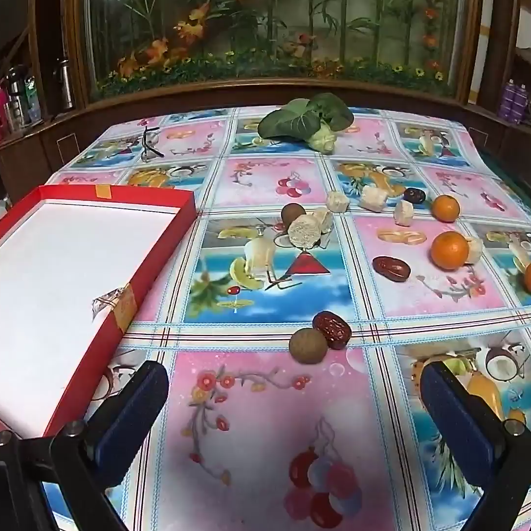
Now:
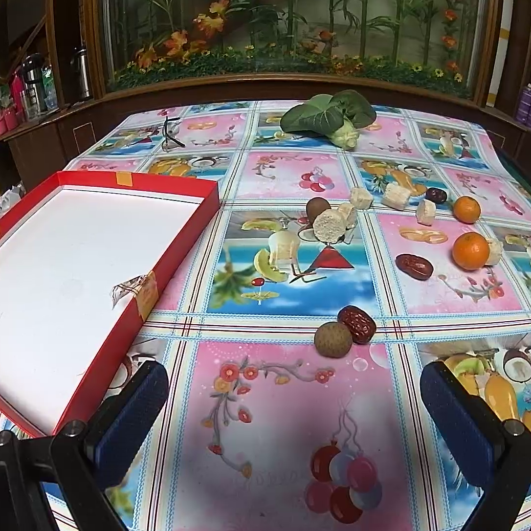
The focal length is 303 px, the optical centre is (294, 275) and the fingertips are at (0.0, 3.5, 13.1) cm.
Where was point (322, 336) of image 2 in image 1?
[296, 343]
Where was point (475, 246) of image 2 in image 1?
[454, 245]
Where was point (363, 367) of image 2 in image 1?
[339, 372]
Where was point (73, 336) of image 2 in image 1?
[56, 349]
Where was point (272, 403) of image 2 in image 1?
[249, 410]
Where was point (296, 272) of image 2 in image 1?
[271, 279]
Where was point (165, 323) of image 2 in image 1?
[143, 334]
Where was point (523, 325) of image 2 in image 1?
[506, 323]
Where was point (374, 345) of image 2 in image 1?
[350, 350]
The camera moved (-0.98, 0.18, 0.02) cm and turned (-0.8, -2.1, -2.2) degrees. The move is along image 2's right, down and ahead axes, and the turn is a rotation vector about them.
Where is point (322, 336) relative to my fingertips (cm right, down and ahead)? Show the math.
Same point in image 1: (296, 343)
Lens distortion: small
Corrected for the turn = (296, 343) rotated by (0.8, 2.1, 2.2) degrees = (305, 339)
Shift in x = 305 - 322 = -17 px
Pixels from centre = 305 - 294 = 11 px
Depth = (focal length * move right - pixels from centre * move ahead) / shift = (303 * (-0.98) - 11 * 0.02) / (-17) = (-296.94 - 0.22) / (-17) = -297.16 / (-17) = 17.5 cm
Right of the camera = (x - centre x) * depth / focal length = (322 - 294) * 17.5 / 303 = 1.6 cm
Down from the camera = (y - centre y) * depth / focal length = (336 - 275) * 17.5 / 303 = 3.5 cm
Offset = (right, down, depth) - fingertips = (1.6, 3.5, 17.5) - (0.0, 3.5, 13.1) = (1.6, 0.0, 4.4) cm
Would the fingertips close on that exact spot? no
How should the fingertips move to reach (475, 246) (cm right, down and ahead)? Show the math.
Same point in image 1: (454, 245)
Lens distortion: too large to triangulate
Depth ≈ 22.0 cm
Right of the camera ≈ 15.1 cm
Down from the camera ≈ -2.5 cm
Offset = (right, down, depth) - fingertips = (15.1, -2.5, 22.0) - (0.0, 3.5, 13.1) = (15.1, -6.0, 8.9) cm
Would the fingertips close on that exact spot? no
